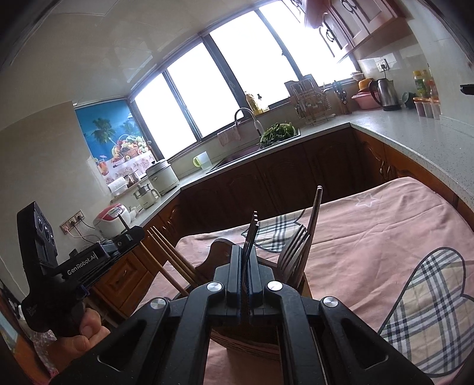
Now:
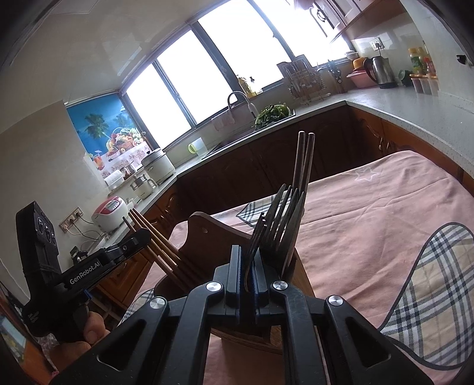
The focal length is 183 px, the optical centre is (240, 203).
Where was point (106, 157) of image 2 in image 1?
[111, 163]
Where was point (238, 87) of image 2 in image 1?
[245, 104]
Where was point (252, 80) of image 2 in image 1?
[260, 98]
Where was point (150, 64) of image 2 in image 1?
[160, 74]
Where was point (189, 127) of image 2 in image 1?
[194, 140]
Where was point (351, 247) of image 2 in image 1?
[349, 269]
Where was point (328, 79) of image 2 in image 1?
[334, 100]
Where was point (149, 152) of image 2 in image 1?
[154, 162]
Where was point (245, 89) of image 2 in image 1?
[252, 106]
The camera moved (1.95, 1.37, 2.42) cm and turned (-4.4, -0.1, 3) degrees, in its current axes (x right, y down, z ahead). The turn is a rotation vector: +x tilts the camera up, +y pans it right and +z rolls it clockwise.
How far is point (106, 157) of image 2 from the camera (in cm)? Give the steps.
In image 1: (111, 163)
Lens distortion: too large to triangulate
Depth by eye ≈ 154.5 cm
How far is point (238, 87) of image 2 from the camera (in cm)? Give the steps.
In image 1: (245, 104)
Lens distortion: too large to triangulate
Depth by eye ≈ 160.5 cm
